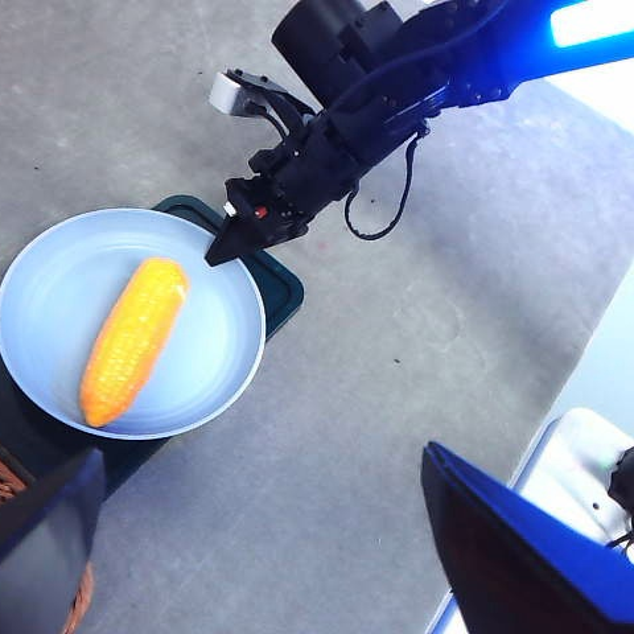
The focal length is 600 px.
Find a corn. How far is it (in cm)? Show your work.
Position in the image: (136, 330)
Endpoints: (90, 424), (169, 260)
Size in pixels = √((169 - 90)² + (424 - 260)²) = 182 px
Actual size ≈ 14.3 cm
Depth = focal length · actual size / size in pixels = 600 · 14.3 / 182 = 47.1 cm
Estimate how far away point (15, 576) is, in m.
0.088
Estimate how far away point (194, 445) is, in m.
0.455
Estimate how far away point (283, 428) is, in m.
0.477
